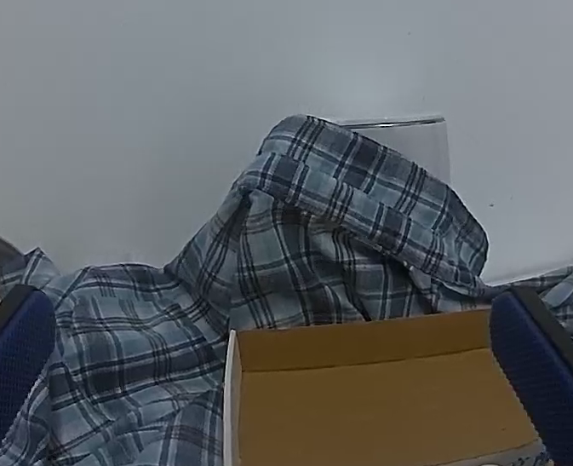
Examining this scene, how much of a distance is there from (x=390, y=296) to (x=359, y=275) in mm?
35

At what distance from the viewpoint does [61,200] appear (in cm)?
55.6

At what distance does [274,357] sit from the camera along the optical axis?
16.73 inches

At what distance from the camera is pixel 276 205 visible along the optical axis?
1.353 feet

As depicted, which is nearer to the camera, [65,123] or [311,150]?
[311,150]

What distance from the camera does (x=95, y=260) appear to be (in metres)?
0.577

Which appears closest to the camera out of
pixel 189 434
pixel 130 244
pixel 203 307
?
pixel 189 434

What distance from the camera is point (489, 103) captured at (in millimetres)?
574

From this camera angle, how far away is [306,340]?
42.4 cm

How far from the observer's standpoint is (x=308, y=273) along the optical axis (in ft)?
1.431

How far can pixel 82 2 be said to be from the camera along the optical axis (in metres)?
0.502

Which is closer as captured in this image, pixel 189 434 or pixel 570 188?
pixel 189 434

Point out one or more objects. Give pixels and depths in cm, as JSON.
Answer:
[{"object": "plaid shirt", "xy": [122, 405], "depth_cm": 37.2}]

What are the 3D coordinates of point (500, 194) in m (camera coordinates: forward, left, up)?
(0.605, -0.262, 0.040)

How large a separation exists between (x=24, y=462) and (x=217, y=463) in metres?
0.120

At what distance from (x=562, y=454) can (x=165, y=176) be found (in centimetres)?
52.5

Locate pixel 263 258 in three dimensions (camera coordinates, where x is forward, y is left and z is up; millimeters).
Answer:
(417, 18, -20)
